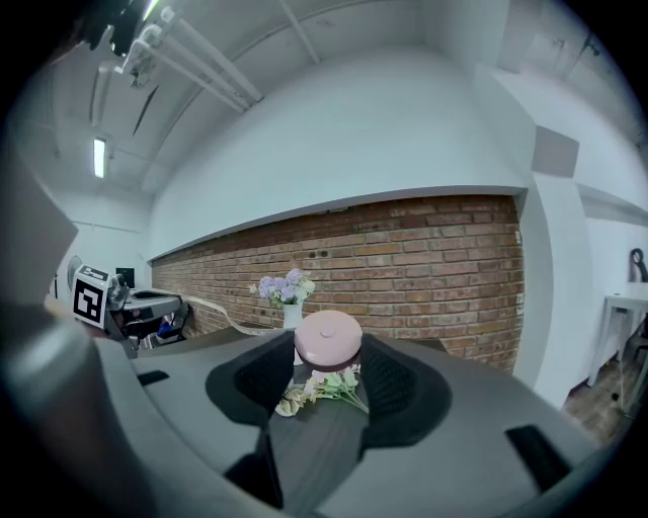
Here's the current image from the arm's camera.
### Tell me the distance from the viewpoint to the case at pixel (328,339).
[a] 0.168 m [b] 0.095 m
[b] 0.095 m

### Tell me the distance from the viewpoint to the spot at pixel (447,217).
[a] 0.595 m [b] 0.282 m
[a] 0.595 m

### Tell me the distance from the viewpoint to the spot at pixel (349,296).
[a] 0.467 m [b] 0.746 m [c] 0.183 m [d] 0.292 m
[b] 0.746 m

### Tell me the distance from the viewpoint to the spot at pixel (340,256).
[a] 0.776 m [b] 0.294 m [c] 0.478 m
[a] 0.776 m

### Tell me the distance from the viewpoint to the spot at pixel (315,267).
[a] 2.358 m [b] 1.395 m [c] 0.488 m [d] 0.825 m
[d] 0.825 m

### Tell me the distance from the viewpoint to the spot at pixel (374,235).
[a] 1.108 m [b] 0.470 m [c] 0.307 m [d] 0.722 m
[d] 0.722 m

